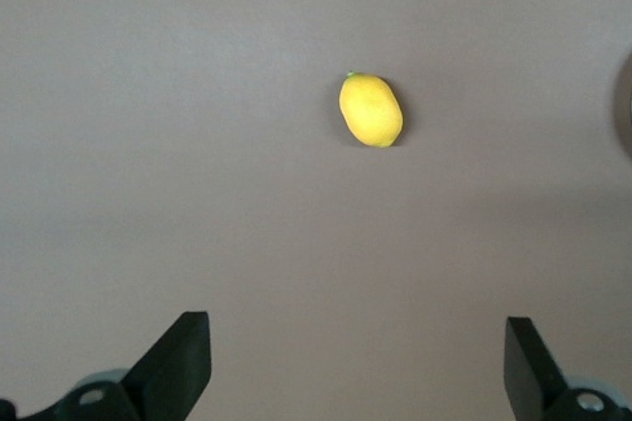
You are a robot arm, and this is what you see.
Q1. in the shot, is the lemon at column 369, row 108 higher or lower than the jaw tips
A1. In the shot, the lemon at column 369, row 108 appears higher than the jaw tips.

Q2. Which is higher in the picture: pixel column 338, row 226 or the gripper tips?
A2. Pixel column 338, row 226 is higher in the picture.

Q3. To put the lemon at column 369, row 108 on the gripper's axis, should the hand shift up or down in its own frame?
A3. It's up in the gripper's frame.

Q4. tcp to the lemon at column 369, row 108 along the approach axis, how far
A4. 15.1 inches from the fingertips.

